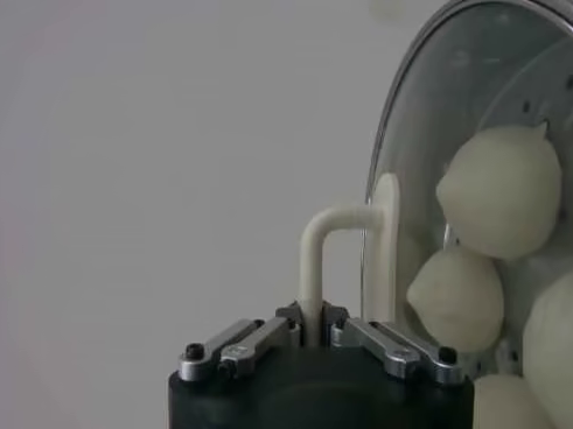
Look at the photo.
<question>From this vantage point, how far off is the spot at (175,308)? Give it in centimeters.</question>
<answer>53.1</answer>
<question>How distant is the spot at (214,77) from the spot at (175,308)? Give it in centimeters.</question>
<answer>32.0</answer>
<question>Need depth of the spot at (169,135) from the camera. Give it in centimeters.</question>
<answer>52.7</answer>
